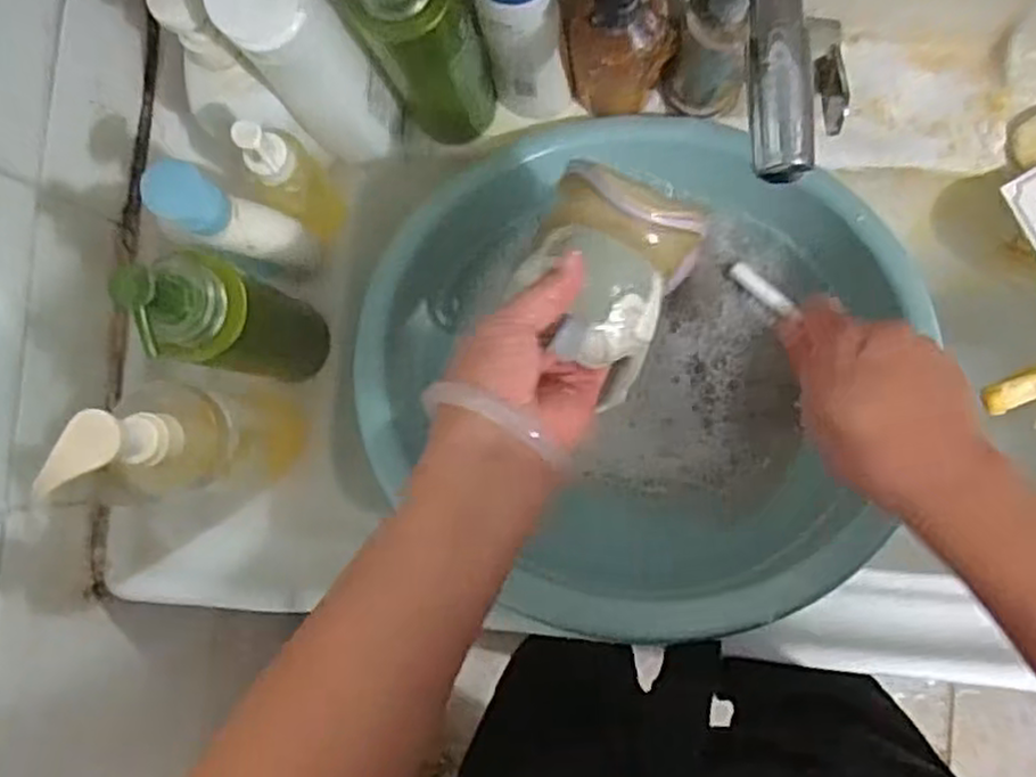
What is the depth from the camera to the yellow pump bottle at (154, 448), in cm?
49.7
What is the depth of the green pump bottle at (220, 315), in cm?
48.4
